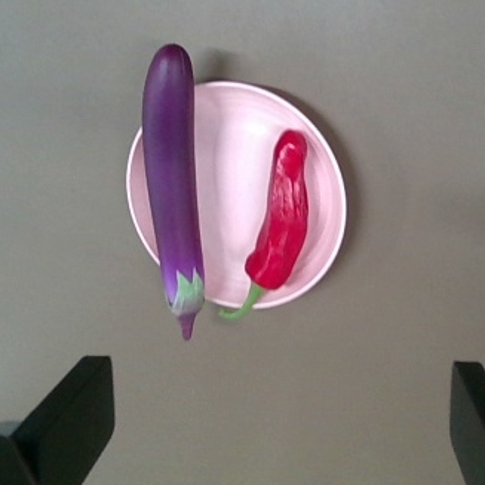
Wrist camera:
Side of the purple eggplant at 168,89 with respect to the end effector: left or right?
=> Looks like left.
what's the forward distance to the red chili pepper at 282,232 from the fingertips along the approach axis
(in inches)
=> 11.8 inches more.
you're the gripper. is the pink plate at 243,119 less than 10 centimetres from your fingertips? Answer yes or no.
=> No.
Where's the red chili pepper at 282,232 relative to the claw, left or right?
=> left
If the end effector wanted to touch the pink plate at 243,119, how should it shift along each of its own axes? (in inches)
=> Go 2.1 inches left, 3.3 inches up and 12.9 inches forward.
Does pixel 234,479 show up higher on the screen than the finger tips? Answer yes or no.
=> No.
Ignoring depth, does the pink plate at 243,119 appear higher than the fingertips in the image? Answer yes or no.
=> Yes.
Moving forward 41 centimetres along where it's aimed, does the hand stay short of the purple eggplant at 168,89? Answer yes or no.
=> No.
